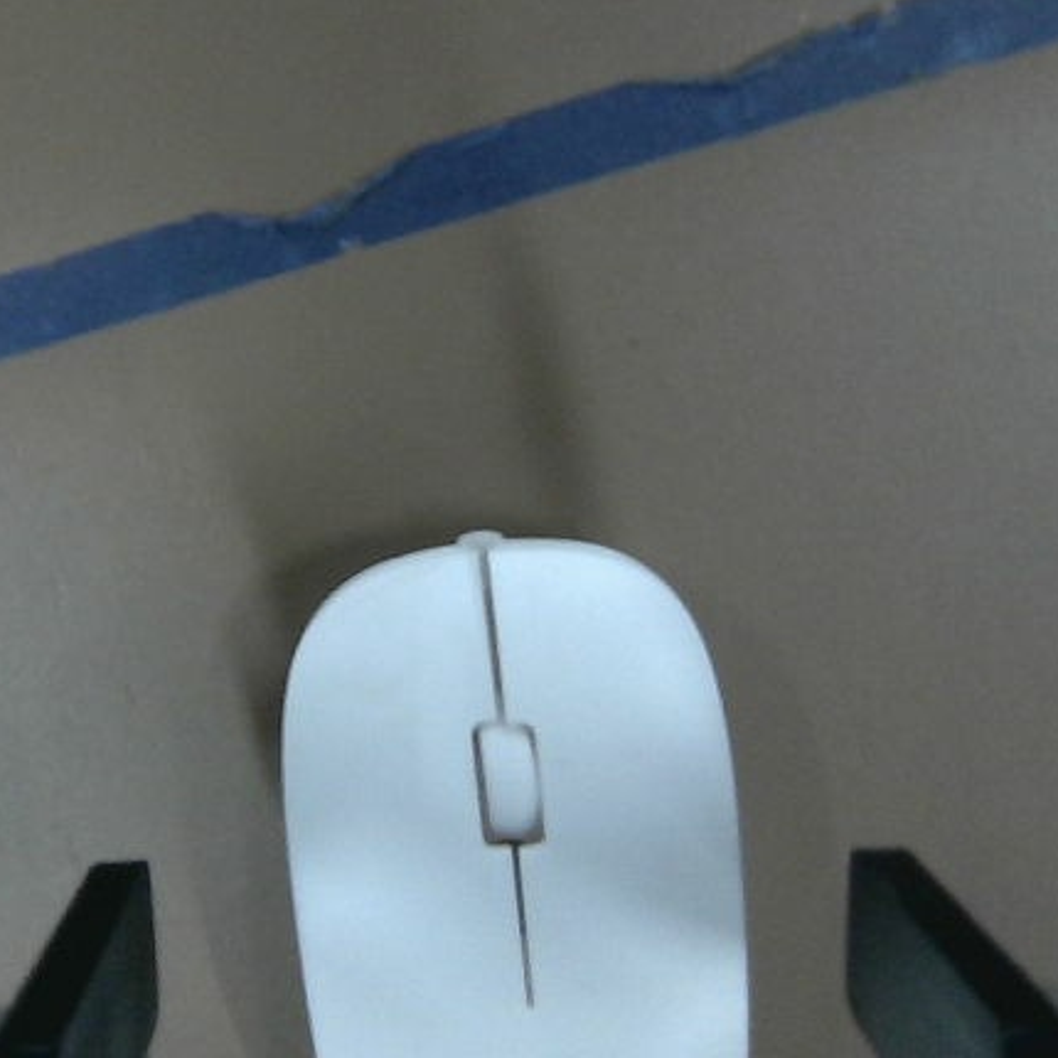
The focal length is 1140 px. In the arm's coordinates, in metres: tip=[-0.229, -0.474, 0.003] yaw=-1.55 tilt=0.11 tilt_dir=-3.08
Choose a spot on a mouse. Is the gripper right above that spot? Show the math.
Mouse: pixel (510, 788)
Going straight down, the gripper lands at: (492, 879)
Error right in the image ≈ 0.000 m
Error up in the image ≈ 0.022 m
Image right, in the arm's axes = (cos(yaw), sin(yaw)) = (cos(-1.55), sin(-1.55)) = (0.021, -1.000)
Image up, in the arm's axes = (-sin(yaw), cos(yaw)) = (1.000, 0.021)
Move = error right * image right + error up * image up = 0.000 * (0.021, -1.000) + 0.022 * (1.000, 0.021) = (0.022, 0.000) m
Target = tip + move = (-0.229, -0.474) + (0.022, 0.000) = (-0.207, -0.474) m
Length of the move = sqrt(0.022^2 + 0.000^2) = 0.022 m
Lined up (within 0.02 m)? 0.022 >= 0.02, so no
